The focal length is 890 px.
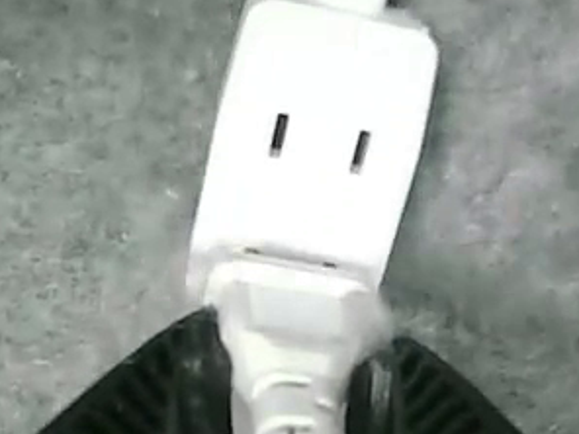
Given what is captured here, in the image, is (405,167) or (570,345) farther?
(570,345)

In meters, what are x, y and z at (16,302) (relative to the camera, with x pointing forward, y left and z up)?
(0.168, 0.051, -0.016)

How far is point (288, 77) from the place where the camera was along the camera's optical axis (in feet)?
0.419

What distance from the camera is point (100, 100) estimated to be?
15.0cm

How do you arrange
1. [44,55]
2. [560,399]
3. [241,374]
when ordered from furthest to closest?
1. [560,399]
2. [44,55]
3. [241,374]

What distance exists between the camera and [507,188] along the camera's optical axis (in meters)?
0.159

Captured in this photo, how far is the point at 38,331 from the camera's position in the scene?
0.561 ft

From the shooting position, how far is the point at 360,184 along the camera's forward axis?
0.134 meters

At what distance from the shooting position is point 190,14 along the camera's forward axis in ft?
0.472

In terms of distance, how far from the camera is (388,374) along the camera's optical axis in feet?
0.394

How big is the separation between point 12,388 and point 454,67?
10.5 cm

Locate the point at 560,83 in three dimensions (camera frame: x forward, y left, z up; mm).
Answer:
(150, -46, 23)

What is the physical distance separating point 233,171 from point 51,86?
0.038m

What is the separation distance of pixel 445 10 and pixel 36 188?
77 millimetres

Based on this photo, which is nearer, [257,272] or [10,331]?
[257,272]

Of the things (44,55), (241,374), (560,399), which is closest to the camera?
(241,374)

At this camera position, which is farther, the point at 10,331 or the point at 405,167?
the point at 10,331

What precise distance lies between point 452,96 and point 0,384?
103mm

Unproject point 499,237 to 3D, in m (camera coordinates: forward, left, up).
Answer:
(0.163, -0.039, -0.004)

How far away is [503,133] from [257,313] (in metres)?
0.058

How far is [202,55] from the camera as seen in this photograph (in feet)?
0.482

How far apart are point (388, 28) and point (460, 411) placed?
0.178ft

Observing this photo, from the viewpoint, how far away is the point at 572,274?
0.548 feet
